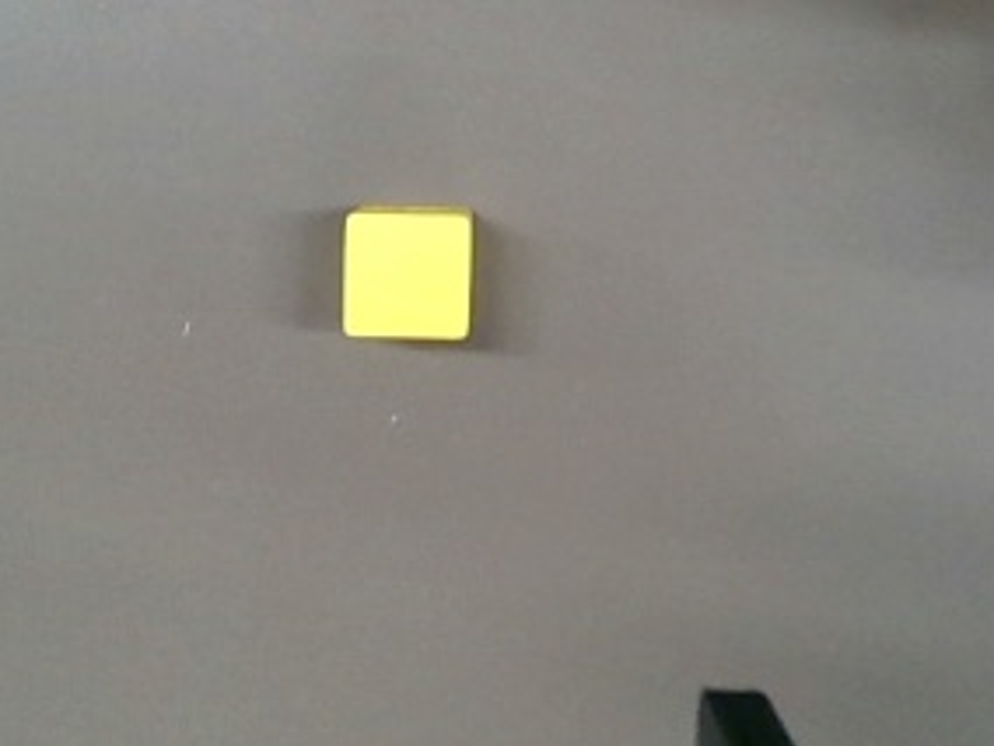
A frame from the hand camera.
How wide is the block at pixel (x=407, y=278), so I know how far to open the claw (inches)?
1.9in

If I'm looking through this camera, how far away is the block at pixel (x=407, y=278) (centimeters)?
53.4cm

